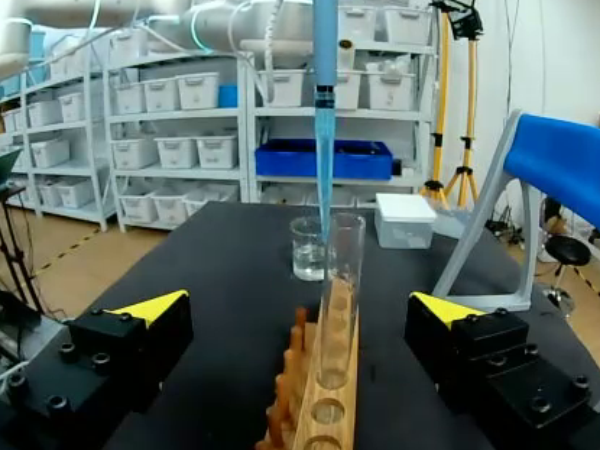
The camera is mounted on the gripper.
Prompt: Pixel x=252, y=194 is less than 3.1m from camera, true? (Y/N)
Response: Y

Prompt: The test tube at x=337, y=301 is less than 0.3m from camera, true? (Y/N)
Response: Y

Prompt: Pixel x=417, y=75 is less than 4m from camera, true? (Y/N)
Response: Y

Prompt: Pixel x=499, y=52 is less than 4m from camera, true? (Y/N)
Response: Y

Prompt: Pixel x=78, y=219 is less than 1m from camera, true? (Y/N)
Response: N

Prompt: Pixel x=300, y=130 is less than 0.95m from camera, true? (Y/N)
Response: N

